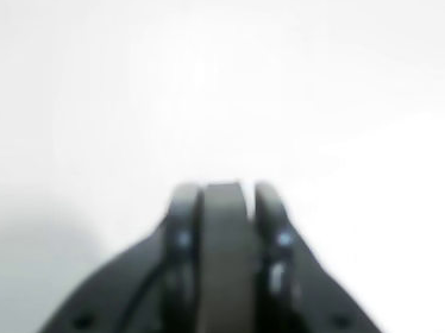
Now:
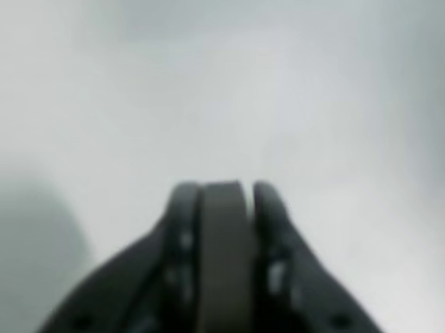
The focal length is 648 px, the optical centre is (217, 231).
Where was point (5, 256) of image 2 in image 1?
out of view
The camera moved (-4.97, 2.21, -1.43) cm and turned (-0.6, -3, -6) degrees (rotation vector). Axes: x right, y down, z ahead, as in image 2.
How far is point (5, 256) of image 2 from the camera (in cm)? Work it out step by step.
Same point in image 1: out of view, so can't triangulate
Depth by eye ≈ 15.5 cm
